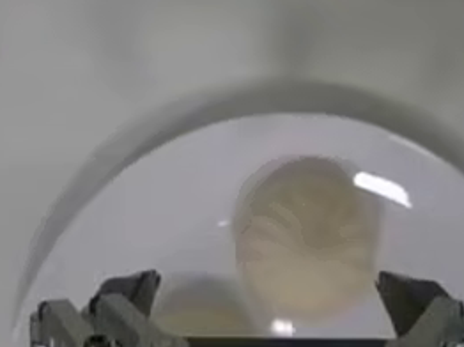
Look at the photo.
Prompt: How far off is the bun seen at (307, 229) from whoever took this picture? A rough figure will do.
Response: ~13 in

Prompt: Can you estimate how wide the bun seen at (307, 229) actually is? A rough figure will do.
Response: ~3 in

